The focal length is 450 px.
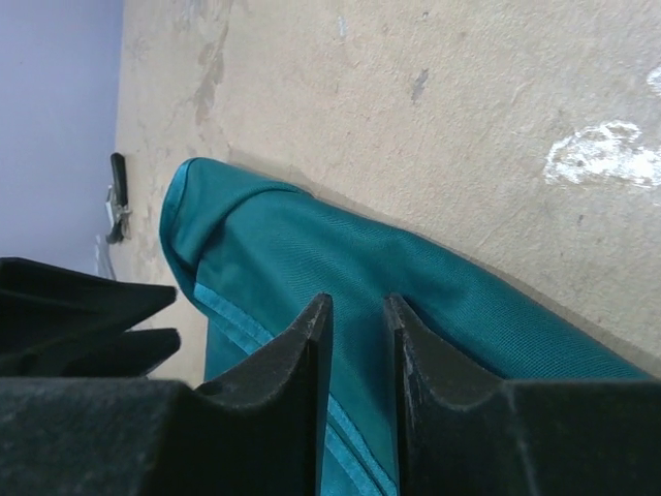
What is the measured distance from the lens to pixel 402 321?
4.47 inches

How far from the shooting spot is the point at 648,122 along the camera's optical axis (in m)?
0.088

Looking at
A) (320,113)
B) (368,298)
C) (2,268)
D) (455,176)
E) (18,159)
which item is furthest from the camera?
(18,159)

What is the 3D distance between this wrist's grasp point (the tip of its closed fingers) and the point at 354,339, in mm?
19

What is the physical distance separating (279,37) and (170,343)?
0.178 metres

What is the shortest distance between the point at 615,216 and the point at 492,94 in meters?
0.047

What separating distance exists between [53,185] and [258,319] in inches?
20.09

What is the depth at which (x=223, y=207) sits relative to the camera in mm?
223

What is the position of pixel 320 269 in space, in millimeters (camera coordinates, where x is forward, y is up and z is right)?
(172, -8, -3)

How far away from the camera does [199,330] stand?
33.0 centimetres

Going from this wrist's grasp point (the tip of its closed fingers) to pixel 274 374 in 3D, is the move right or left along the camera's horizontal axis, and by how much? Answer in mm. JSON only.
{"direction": "left", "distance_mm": 19}

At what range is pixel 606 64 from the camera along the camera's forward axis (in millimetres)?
94

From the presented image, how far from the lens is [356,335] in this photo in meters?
0.159

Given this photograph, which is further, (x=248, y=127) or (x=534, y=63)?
(x=248, y=127)

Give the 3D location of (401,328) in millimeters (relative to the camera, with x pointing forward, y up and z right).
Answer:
(109, -20, 17)

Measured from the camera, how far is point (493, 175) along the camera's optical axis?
0.120 meters

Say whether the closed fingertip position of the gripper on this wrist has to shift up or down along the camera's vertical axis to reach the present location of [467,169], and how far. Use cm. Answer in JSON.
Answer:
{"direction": "up", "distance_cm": 4.0}

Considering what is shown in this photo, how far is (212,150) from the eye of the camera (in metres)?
0.293

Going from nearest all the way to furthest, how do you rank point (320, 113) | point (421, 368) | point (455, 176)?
1. point (421, 368)
2. point (455, 176)
3. point (320, 113)

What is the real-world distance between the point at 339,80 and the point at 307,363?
123mm

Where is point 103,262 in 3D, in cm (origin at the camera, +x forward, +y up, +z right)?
(66.4, -2.2, -32.4)

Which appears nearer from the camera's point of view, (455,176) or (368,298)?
(455,176)

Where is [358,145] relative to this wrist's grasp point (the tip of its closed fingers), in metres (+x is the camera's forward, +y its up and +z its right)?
(0.019, 0.056, 0.001)

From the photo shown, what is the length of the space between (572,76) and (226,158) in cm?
21.0

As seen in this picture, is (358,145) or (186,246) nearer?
(358,145)

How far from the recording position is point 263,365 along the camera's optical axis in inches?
3.40

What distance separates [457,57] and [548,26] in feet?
0.094
